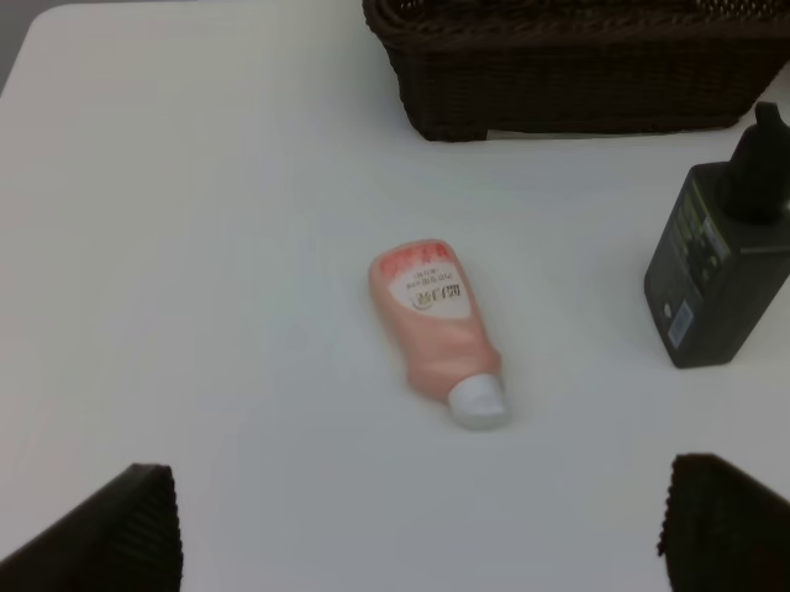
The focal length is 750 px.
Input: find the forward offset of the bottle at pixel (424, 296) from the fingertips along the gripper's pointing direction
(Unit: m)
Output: Roughly 0.279 metres.
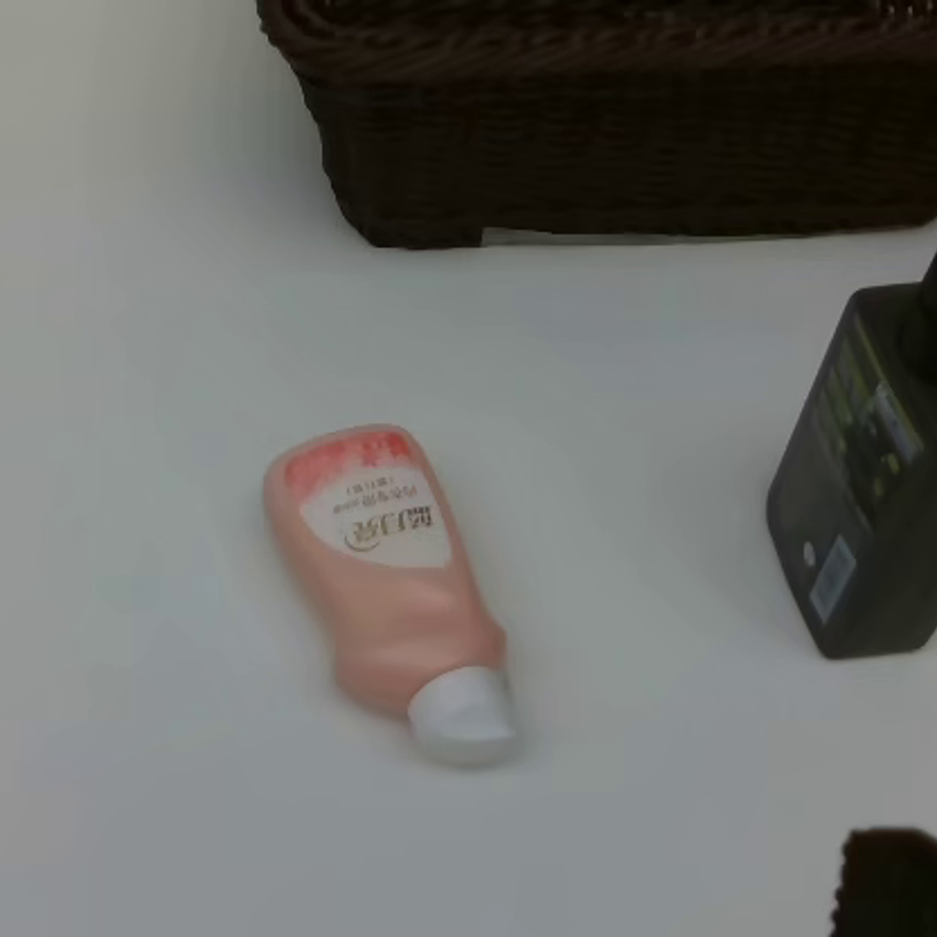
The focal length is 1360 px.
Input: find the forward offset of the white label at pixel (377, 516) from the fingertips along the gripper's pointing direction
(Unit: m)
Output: Roughly 0.283 metres.
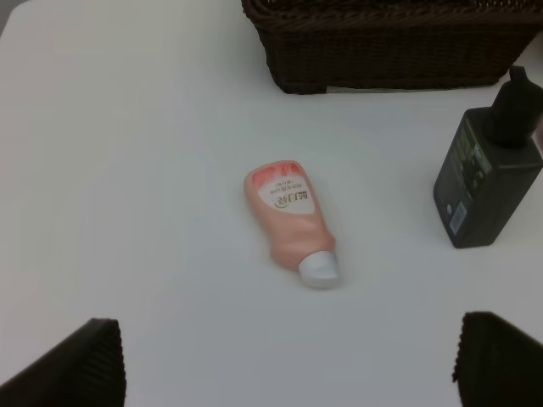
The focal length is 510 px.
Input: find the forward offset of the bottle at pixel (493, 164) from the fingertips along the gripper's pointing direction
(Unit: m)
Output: Roughly 0.226 metres.
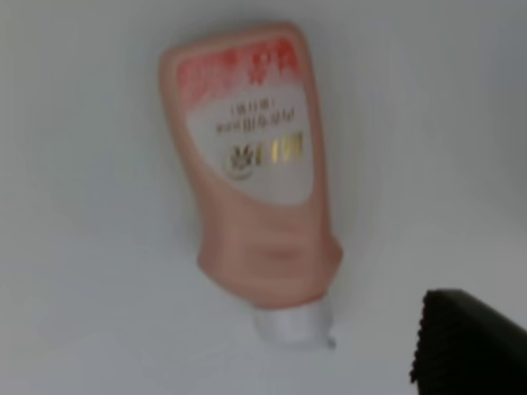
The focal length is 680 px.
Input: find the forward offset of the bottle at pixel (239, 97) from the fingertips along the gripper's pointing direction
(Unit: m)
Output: Roughly 0.115 metres.
